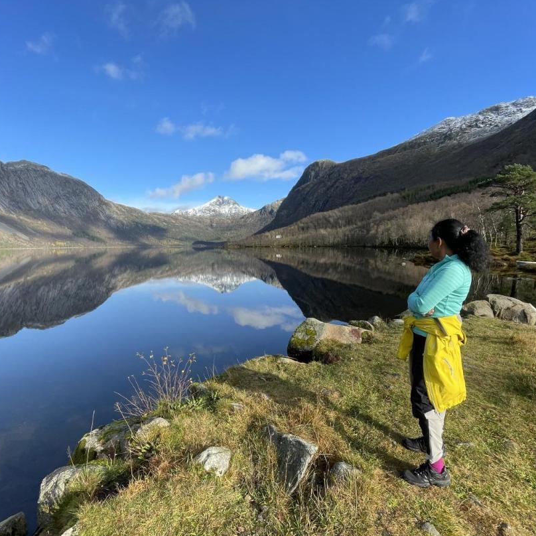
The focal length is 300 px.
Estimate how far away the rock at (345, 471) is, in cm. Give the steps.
Endpoints: (329, 472), (360, 472)
True size ≈ 39.1 cm
Size in the image = 360 - 329 = 31 px
Distance = focal length × true size / size in the image = 300 × 39.1 / 31 = 378.4 cm
